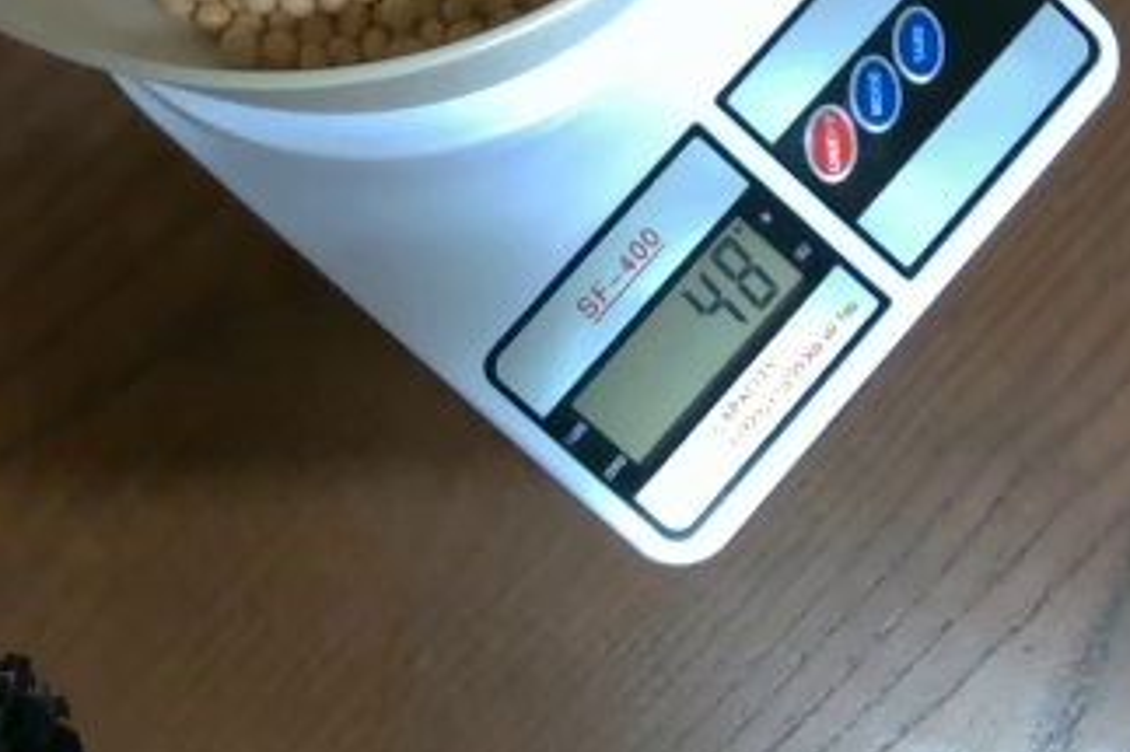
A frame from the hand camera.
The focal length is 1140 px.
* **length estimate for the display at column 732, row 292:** 53 mm
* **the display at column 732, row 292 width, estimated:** 20 mm
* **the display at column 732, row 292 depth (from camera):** 238 mm
